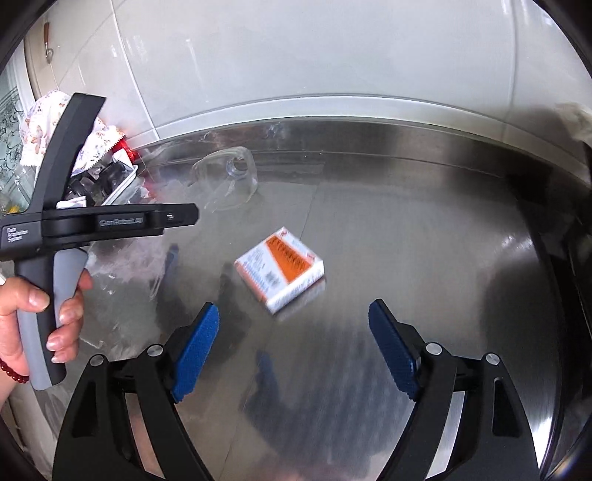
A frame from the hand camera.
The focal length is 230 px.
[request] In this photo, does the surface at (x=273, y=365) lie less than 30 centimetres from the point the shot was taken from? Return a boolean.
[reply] True
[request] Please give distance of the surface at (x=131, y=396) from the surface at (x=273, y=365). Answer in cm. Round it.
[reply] Approximately 14 centimetres
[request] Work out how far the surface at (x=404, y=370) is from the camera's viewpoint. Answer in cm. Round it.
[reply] Approximately 7 centimetres
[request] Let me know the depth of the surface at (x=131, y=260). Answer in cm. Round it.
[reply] Approximately 22 centimetres
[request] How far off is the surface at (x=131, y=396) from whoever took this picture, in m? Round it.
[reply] Approximately 0.12 metres
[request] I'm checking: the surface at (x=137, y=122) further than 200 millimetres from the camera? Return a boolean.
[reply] True
